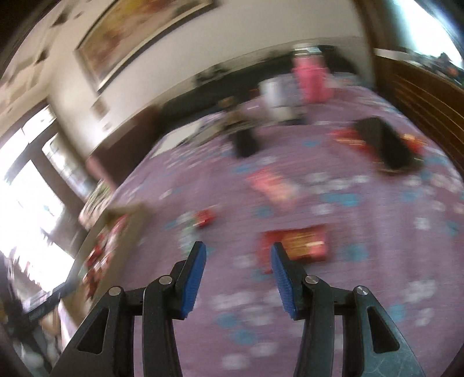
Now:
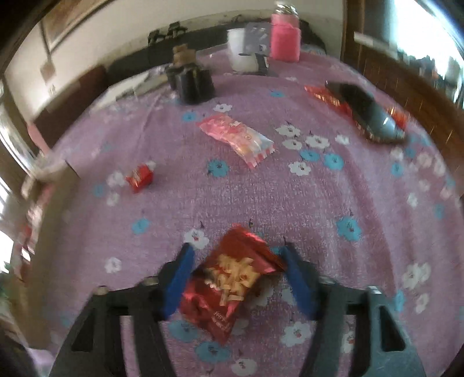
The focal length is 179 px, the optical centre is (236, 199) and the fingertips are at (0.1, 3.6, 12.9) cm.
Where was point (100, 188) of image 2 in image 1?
[171, 223]
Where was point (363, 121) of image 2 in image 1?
[381, 157]
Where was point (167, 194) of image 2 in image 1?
[225, 230]
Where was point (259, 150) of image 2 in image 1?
[294, 196]
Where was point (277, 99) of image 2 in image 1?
[309, 149]
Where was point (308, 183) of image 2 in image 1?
[328, 219]
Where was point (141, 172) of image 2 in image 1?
[205, 213]
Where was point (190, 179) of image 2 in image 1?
[243, 219]
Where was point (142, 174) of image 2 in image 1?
[206, 214]
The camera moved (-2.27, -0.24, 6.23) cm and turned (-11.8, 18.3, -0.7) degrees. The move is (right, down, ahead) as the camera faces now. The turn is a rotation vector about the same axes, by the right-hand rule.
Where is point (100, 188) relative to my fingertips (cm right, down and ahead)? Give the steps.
Match in image 1: (171, 223)
Lens distortion: too large to triangulate
Depth ≈ 18.3 cm
Right of the camera ≈ -17.7 cm
Down from the camera ≈ -1.5 cm
Offset = (right, down, depth) - fingertips = (-17.7, -1.5, 18.3) - (0.1, 3.6, 12.9) = (-17.8, -5.1, 5.4) cm
Is that point where the fingertips would close? no
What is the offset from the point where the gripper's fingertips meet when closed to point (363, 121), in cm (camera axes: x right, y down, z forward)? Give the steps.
Match in image 1: (381, 157)
Lens distortion: too large to triangulate
Depth ≈ 18.0 cm
Right of the camera ≈ 17.3 cm
Down from the camera ≈ -10.6 cm
Offset = (right, down, depth) - fingertips = (17.3, -10.6, 18.0) - (0.1, 3.6, 12.9) = (17.2, -14.2, 5.1) cm
Is that point where the fingertips would close? no
